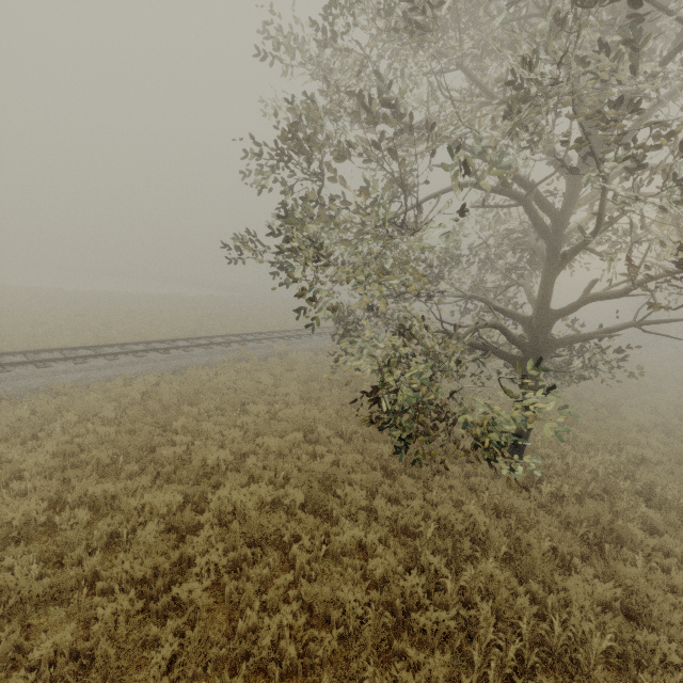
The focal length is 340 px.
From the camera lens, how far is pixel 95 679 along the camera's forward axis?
3799mm

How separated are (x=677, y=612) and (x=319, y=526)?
5878 millimetres

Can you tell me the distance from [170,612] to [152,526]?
59.0 inches

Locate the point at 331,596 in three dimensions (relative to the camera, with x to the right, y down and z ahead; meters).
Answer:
(-0.15, 3.74, 5.02)

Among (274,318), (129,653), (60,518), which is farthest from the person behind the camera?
(274,318)

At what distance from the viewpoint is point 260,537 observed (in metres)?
6.35

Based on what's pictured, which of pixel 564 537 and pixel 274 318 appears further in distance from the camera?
pixel 274 318

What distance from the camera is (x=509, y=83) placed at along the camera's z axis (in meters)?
4.71

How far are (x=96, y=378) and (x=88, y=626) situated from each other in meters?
9.80

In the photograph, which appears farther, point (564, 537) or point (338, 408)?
point (338, 408)

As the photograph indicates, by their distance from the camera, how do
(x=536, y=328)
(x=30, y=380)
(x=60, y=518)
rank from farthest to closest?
(x=30, y=380) > (x=536, y=328) > (x=60, y=518)

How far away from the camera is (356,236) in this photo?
729 centimetres

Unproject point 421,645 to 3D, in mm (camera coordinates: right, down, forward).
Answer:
(1150, 4390, 4938)

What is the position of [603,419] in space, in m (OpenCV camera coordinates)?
(10.86, 3.25, 14.16)

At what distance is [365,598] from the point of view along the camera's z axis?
513 cm

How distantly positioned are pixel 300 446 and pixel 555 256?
28.1 feet

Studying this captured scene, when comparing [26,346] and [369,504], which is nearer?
[369,504]

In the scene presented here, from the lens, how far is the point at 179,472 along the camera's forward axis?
307 inches

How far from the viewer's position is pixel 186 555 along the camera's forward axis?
18.6ft

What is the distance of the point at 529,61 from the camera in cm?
427

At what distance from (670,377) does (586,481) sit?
77.8 feet

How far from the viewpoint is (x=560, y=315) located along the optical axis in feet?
29.5
